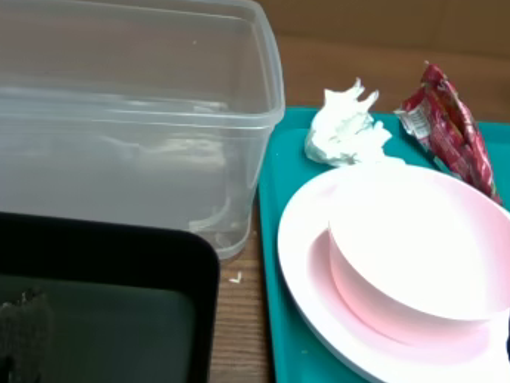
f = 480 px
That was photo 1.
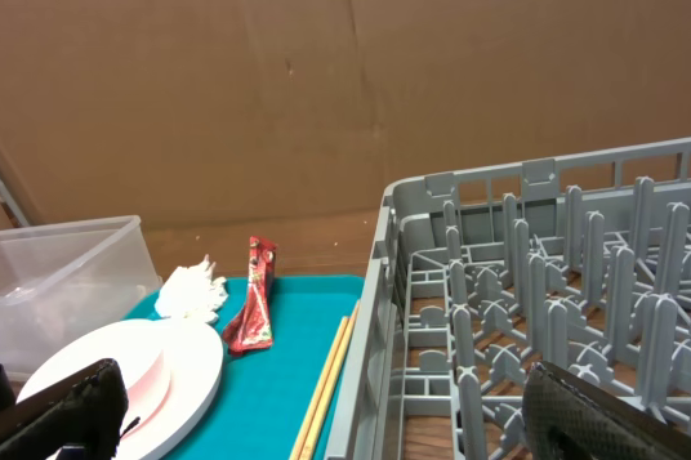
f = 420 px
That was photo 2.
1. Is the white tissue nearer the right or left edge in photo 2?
Left.
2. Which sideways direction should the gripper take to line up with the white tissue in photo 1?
Right.
